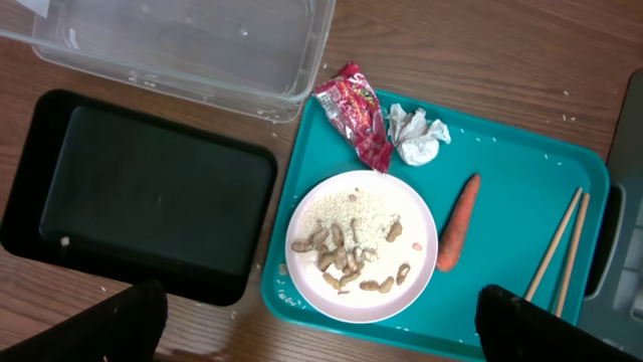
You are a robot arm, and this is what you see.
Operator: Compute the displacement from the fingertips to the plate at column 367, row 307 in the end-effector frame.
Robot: right 5.6cm, down 24.7cm, forward 22.6cm
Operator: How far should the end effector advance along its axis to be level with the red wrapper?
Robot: approx. 31.8cm
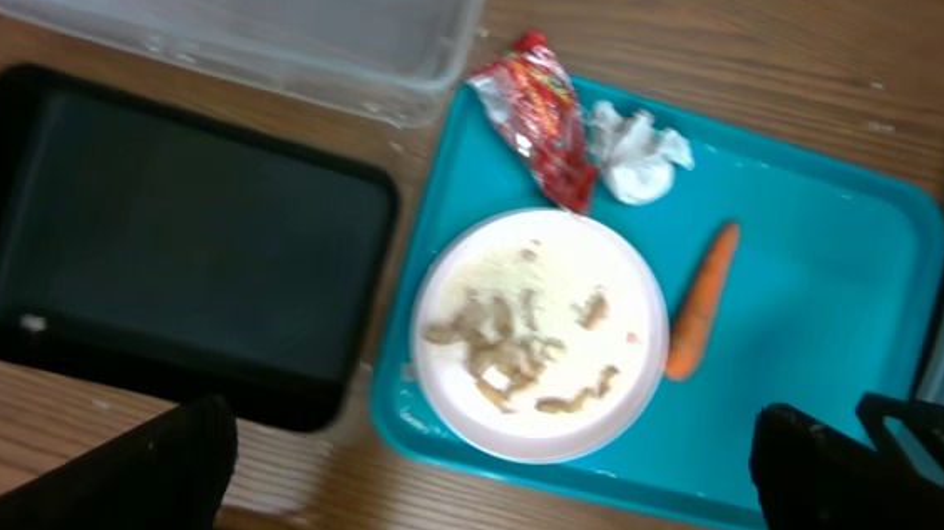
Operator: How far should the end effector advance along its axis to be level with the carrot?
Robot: approx. 26.6cm
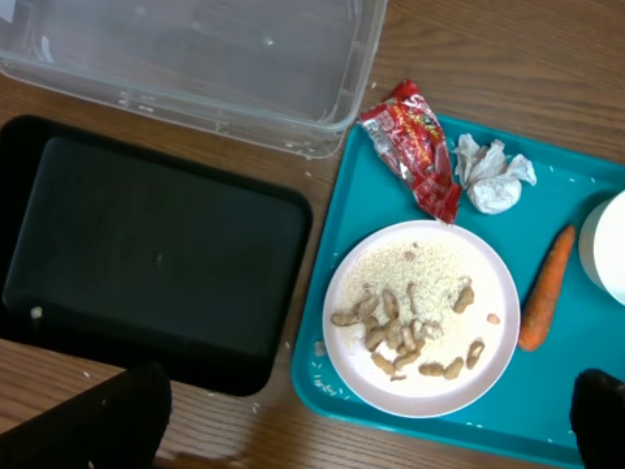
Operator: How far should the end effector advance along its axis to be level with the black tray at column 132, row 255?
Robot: approx. 27.4cm
